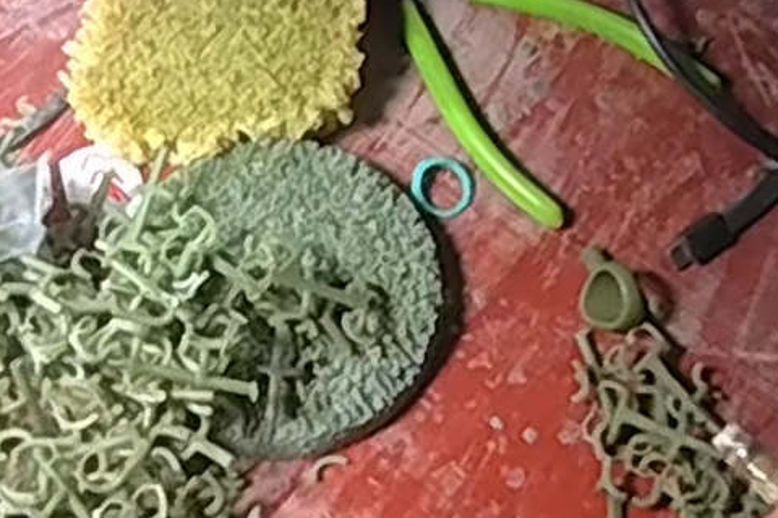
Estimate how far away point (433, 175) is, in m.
0.392
